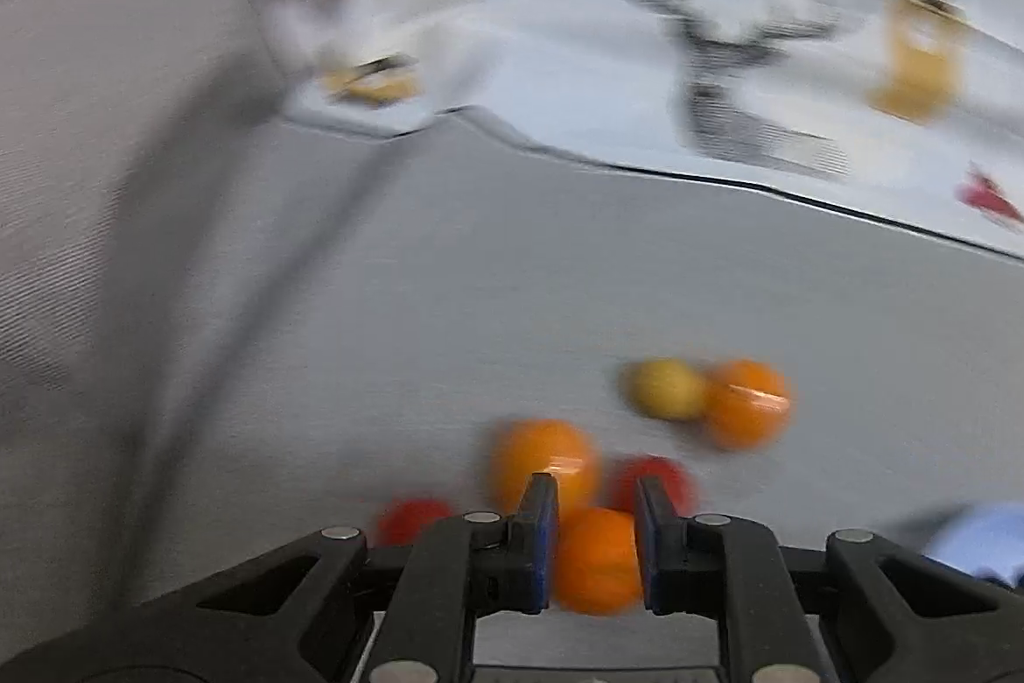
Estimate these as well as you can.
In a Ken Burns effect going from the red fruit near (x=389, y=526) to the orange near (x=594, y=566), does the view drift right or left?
right
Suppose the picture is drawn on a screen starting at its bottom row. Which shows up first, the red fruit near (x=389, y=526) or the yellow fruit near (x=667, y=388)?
the red fruit
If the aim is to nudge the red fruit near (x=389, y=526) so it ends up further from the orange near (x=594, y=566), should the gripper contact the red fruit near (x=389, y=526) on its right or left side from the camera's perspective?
right
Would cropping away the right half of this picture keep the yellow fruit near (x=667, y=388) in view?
no
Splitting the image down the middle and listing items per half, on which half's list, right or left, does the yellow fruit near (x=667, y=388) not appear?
left
